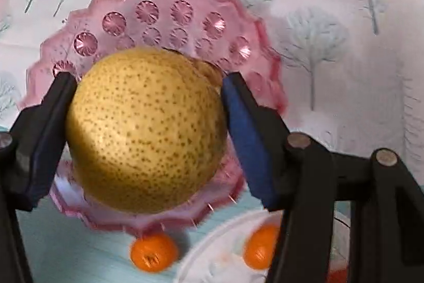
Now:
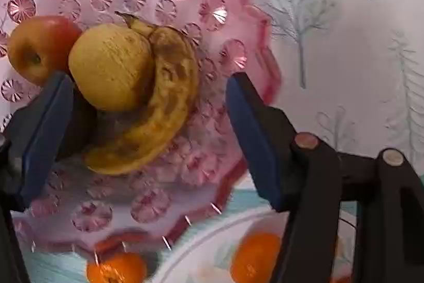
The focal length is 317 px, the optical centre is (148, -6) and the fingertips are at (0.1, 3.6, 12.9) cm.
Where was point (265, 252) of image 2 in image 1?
[270, 241]
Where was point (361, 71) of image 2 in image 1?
[363, 97]
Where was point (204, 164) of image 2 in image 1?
[226, 167]
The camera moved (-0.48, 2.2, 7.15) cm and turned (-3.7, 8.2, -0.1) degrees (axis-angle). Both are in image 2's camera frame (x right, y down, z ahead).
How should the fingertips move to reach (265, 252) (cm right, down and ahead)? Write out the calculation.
Same point in image 1: (270, 241)
Lens distortion: large, but it has little effect on this depth
Without the rotation = (270, 241) rotated by (3.7, -8.2, 0.1) degrees = (216, 201)
Parallax in y = 201 - 252 = -51 px
Pixels from centre = 201 - (-6) = 207 px
Depth = (focal length · move down - pixels from centre · move ahead) / parallax = (317 · 2.2 - 207 · 7.15) / (-51) = (697.4 - 1480.05) / (-51) = -782.65 / (-51) = 15.3 cm
Right of the camera ≈ 8.0 cm
Down from the camera ≈ 17.8 cm
From the fingertips = (right, down, depth) - fingertips = (8.0, 17.8, 15.3) - (0.1, 3.6, 12.9) = (7.9, 14.2, 2.4) cm
Between the fingers? no
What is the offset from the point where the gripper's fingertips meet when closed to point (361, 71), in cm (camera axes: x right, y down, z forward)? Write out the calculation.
Same point in image 1: (363, 97)
Lens distortion: too large to triangulate
Estimated depth ≈ 23.6 cm
Right of the camera ≈ 19.4 cm
Down from the camera ≈ 7.0 cm
From the fingertips = (right, down, depth) - fingertips = (19.4, 7.0, 23.6) - (0.1, 3.6, 12.9) = (19.3, 3.4, 10.7) cm
Between the fingers? no
